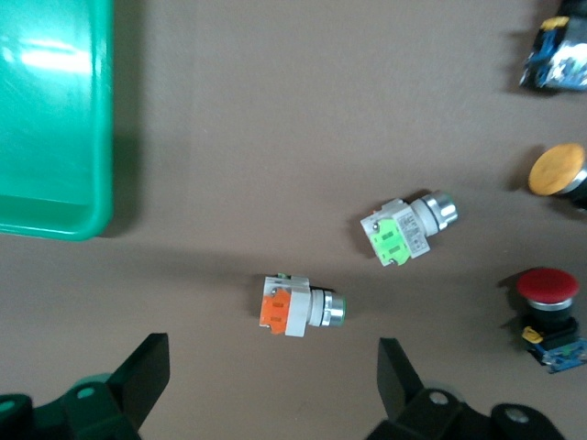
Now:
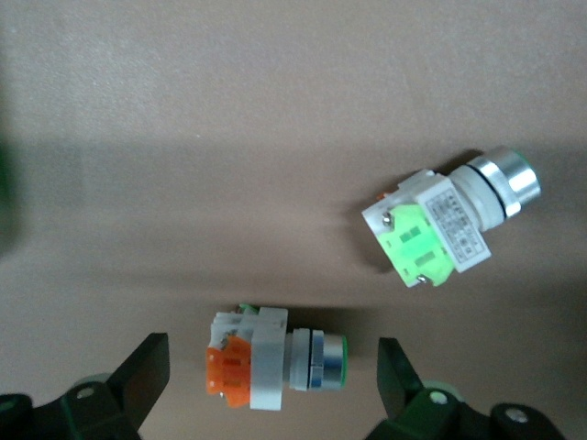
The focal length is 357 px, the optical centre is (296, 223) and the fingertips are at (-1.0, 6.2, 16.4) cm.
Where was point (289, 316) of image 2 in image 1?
[309, 281]
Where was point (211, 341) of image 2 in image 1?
[264, 292]
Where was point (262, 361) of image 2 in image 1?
[296, 306]
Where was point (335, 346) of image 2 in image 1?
[338, 300]
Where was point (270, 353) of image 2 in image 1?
[302, 300]
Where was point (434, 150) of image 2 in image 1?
[403, 188]
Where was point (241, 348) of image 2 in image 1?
[284, 297]
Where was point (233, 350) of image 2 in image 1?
[279, 298]
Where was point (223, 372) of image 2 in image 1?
[271, 311]
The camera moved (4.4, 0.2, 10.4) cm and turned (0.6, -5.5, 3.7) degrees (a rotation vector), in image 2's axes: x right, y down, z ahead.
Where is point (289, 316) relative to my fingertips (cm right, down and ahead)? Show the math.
Same point in image 1: (309, 281)
Lens distortion: small
Corrected for the turn = (309, 281) rotated by (-0.6, 5.5, -3.7) degrees = (347, 283)
Shift in x = 347 − 289 = 58 px
Pixels from centre = 347 − 296 = 51 px
Depth = (focal length × move right − pixels from centre × move ahead) / shift = (357 × 4.4 − 51 × 10.4) / 58 = (1570.8 − 530.4) / 58 = 1040.4 / 58 = 17.9 cm
Right of the camera = (x − centre x) × depth / focal length = (289 − 296) × 17.9 / 357 = -0.4 cm
Down from the camera = (y − centre y) × depth / focal length = (316 − 223) × 17.9 / 357 = 4.7 cm
From the fingertips = (right, down, depth) − fingertips = (-0.4, 4.7, 17.9) − (-1.0, 6.2, 16.4) = (0.6, -1.5, 1.5) cm
Between the fingers? no
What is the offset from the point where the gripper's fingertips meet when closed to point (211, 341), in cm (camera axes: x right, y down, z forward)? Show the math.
Same point in image 1: (264, 292)
Lens distortion: small
Corrected for the turn = (264, 292) rotated by (-0.6, 5.5, -3.7) degrees = (303, 296)
Shift in x = 303 − 211 = 92 px
Pixels from centre = 303 − 296 = 7 px
Depth = (focal length × move right − pixels from centre × move ahead) / shift = (357 × 4.4 − 7 × 10.4) / 92 = (1570.8 − 72.8) / 92 = 1498 / 92 = 16.3 cm
Right of the camera = (x − centre x) × depth / focal length = (211 − 296) × 16.3 / 357 = -3.9 cm
Down from the camera = (y − centre y) × depth / focal length = (341 − 223) × 16.3 / 357 = 5.4 cm
From the fingertips = (right, down, depth) − fingertips = (-3.9, 5.4, 16.3) − (-1.0, 6.2, 16.4) = (-2.9, -0.8, -0.1) cm
Between the fingers? maybe
